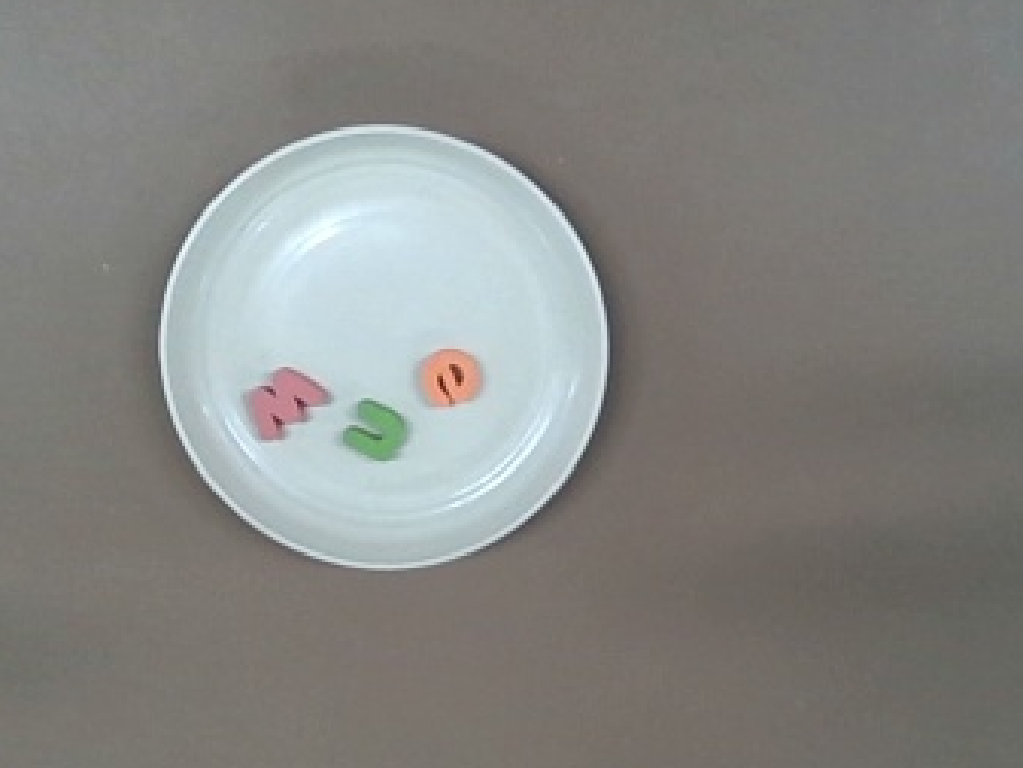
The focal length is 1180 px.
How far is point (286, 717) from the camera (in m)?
0.581
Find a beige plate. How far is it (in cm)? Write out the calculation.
Pixel: (380, 229)
Opposite edges: (159, 347), (608, 347)
Size in pixels = 608 − 159 = 449 px
Physical size ≈ 19.9 cm
Distance = focal length × physical size / size in pixels = 1180 × 19.9 / 449 = 52.3 cm
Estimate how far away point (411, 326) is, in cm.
53.8
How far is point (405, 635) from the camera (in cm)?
57.1
